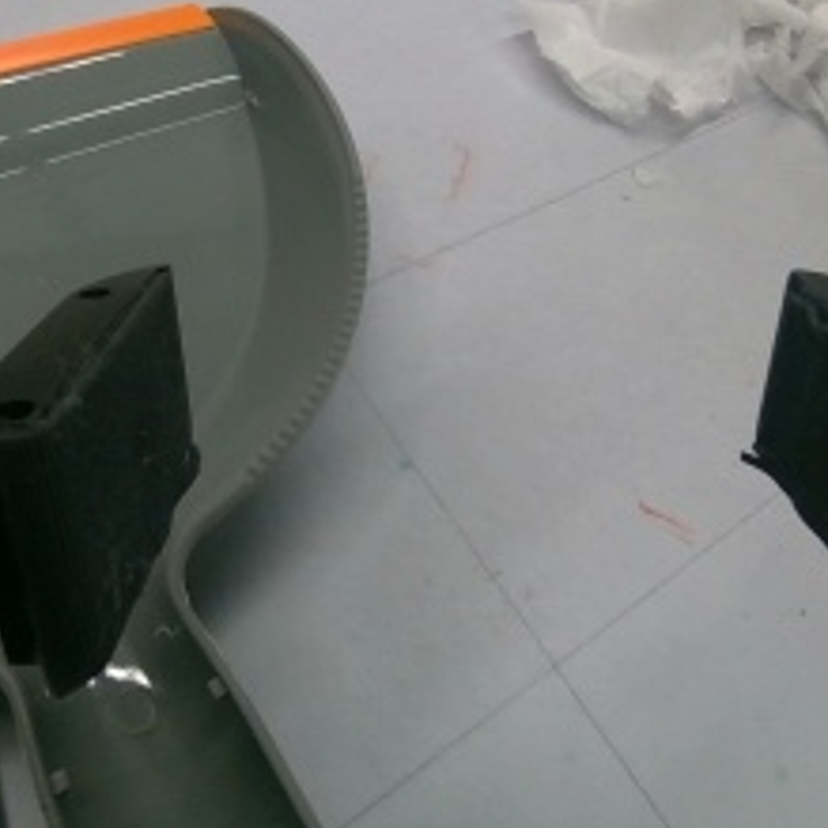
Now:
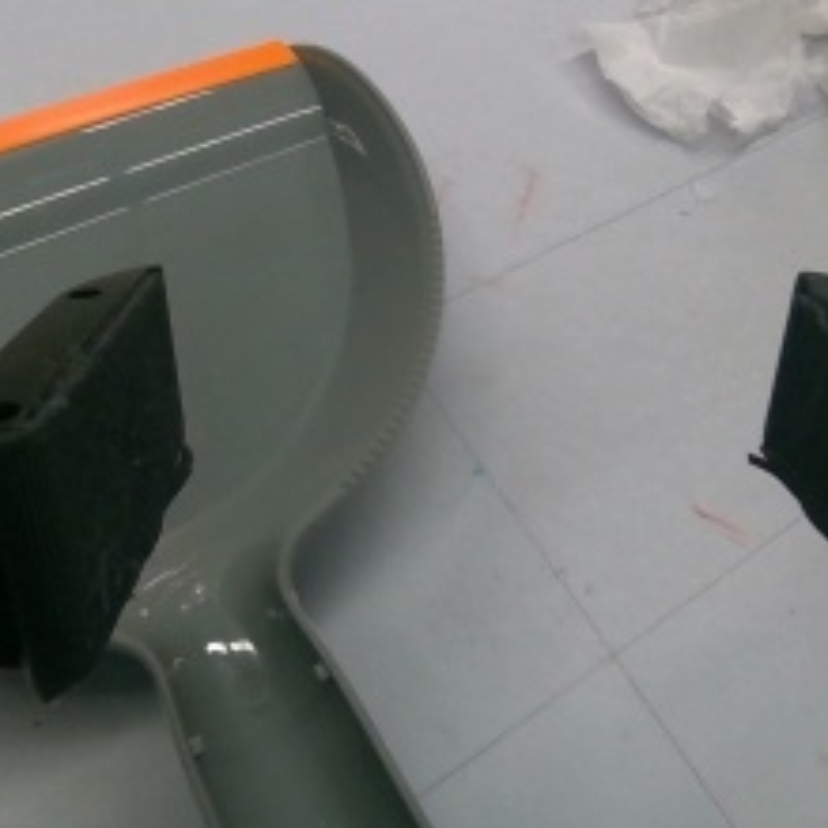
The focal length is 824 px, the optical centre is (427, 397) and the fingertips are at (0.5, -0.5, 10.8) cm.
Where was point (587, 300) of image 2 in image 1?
[525, 284]
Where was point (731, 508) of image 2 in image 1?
[679, 504]
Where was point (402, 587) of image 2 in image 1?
[318, 593]
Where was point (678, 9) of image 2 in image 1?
out of view
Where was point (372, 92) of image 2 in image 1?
[299, 61]
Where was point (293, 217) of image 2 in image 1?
[207, 188]
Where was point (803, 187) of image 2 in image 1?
[745, 175]
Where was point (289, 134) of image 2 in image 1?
[204, 101]
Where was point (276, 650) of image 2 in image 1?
[167, 670]
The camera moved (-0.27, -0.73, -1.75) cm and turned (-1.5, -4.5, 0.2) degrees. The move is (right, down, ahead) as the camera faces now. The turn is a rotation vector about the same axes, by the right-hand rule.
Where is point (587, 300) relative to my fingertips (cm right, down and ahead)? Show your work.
Same point in image 1: (525, 284)
Lens distortion: small
Without the rotation = (525, 284) rotated by (1.5, 4.5, -0.2) degrees = (591, 260)
Parallax in y = 260 - 300 = -40 px
Pixels from centre = 260 - 397 = -137 px
Depth = (focal length × move down - pixels from centre × move ahead) / parallax = (824 × (-0.73) - (-137) × (-1.75)) / (-40) = (-601.52 - 239.75) / (-40) = -841.27 / (-40) = 21.0 cm
Right of the camera = (x - centre x) × depth / focal length = (587 - 427) × 21.0 / 824 = 4.1 cm
Down from the camera = (y - centre y) × depth / focal length = (300 - 397) × 21.0 / 824 = -2.5 cm
Offset = (right, down, depth) - fingertips = (4.1, -2.5, 21.0) - (0.5, -0.5, 10.8) = (3.6, -2.0, 10.2) cm
Between the fingers? no
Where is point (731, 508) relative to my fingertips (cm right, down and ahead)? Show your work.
Same point in image 1: (679, 504)
Lens distortion: small
Without the rotation = (679, 504) rotated by (1.5, 4.5, -0.2) degrees = (751, 484)
Parallax in y = 484 - 508 = -24 px
Pixels from centre = 484 - 397 = 87 px
Depth = (focal length × move down - pixels from centre × move ahead) / parallax = (824 × (-0.73) - 87 × (-1.75)) / (-24) = (-601.52 - (-152.25)) / (-24) = -449.27 / (-24) = 18.7 cm
Right of the camera = (x - centre x) × depth / focal length = (731 - 427) × 18.7 / 824 = 6.9 cm
Down from the camera = (y - centre y) × depth / focal length = (508 - 397) × 18.7 / 824 = 2.5 cm
Offset = (right, down, depth) - fingertips = (6.9, 2.5, 18.7) - (0.5, -0.5, 10.8) = (6.4, 3.0, 7.9) cm
Between the fingers? no
